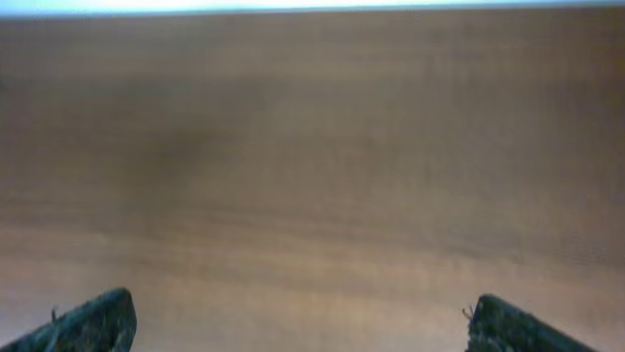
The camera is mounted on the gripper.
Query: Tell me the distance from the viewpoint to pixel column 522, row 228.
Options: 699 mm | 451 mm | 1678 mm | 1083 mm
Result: 451 mm
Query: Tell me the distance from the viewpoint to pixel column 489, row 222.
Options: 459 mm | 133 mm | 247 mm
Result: 459 mm
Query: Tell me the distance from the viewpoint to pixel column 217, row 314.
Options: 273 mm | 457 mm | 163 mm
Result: 457 mm
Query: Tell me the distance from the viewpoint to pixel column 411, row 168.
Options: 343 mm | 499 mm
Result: 499 mm
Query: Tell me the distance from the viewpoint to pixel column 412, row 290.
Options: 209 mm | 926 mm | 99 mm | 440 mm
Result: 440 mm
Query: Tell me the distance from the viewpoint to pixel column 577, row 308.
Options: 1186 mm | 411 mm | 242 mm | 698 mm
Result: 411 mm
